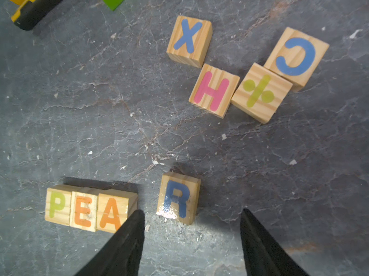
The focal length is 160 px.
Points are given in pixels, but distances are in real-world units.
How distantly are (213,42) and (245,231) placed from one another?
13.4cm

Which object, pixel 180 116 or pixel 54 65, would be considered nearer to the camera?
pixel 180 116

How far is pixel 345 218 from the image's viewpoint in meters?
0.102

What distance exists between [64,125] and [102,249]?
0.148 metres

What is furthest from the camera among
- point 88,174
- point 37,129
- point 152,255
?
point 37,129

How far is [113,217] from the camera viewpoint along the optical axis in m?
0.136

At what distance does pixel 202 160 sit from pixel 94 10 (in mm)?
188

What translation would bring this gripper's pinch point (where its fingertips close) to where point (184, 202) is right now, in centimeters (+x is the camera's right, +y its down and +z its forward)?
(-0.5, -0.1, 2.5)

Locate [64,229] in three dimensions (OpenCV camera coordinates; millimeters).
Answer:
(-124, 89, 169)

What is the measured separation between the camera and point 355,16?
0.102 m

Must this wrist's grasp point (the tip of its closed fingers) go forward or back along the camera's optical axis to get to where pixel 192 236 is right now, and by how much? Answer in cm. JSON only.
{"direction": "forward", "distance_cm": 3.5}

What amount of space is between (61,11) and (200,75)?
0.189 metres

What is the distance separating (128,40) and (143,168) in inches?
4.68

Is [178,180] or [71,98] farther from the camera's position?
[71,98]

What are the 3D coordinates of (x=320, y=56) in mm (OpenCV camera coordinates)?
(91, -51, 96)

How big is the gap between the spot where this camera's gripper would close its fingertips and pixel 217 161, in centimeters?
4.8

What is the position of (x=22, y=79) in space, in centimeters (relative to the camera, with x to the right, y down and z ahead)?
(-19.5, -6.6, 19.5)

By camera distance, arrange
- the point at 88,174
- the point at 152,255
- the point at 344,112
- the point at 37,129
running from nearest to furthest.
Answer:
the point at 344,112 → the point at 152,255 → the point at 88,174 → the point at 37,129

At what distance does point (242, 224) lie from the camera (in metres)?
0.093

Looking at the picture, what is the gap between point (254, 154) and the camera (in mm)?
119

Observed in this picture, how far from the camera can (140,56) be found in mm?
150

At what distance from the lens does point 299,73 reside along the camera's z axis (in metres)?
0.100

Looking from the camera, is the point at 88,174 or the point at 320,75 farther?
the point at 88,174

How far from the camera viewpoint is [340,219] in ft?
0.338

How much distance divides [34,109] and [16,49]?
81mm

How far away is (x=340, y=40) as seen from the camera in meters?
0.105

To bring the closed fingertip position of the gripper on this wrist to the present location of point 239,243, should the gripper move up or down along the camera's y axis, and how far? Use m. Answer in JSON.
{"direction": "down", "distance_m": 0.028}
